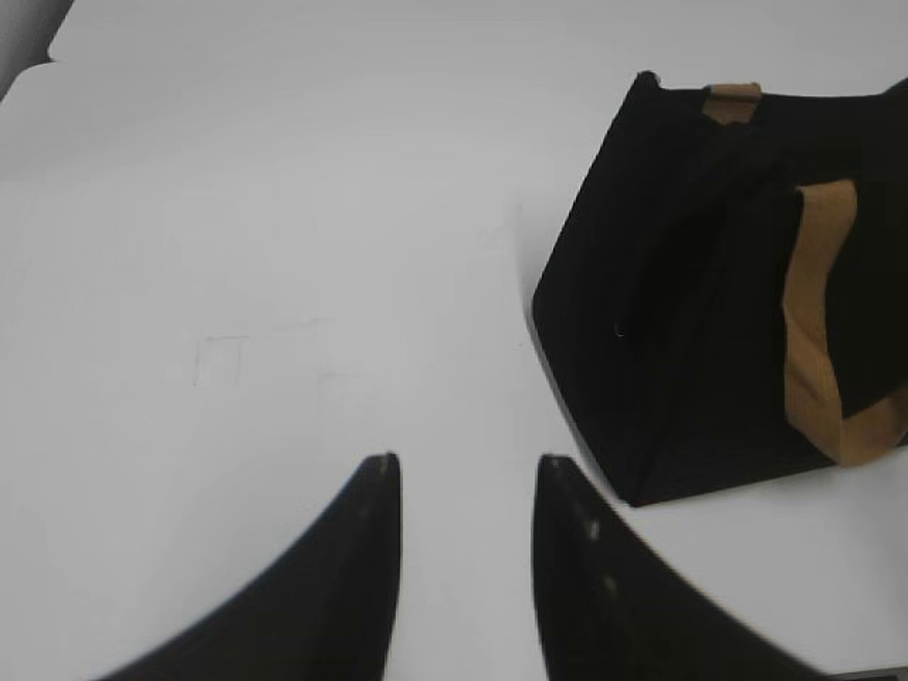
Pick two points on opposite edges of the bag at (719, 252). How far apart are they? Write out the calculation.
Actual size ≈ 20.8 cm
Endpoints: (719, 85), (719, 490)
Size in pixels = 490 - 85 = 405 px
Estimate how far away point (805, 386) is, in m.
0.330
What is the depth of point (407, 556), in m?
0.350
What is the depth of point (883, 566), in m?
0.352
